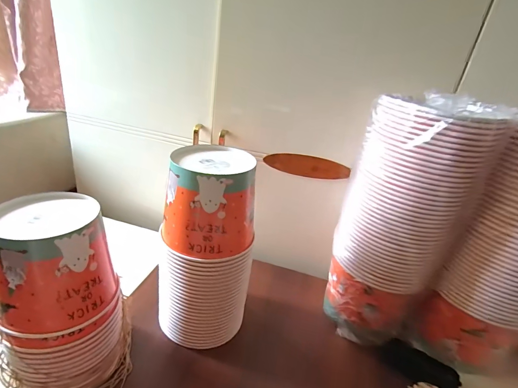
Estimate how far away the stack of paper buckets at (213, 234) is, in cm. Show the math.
Edge pixels: (210, 144), (202, 349)
Physical size ≈ 34.0 cm
Apparent size = √((210 - 202)² + (349 - 144)²) = 205 px
Focal length ≈ 310 px
Depth = focal length × physical size / apparent size = 310 × 34.0 / 205 = 51.4 cm
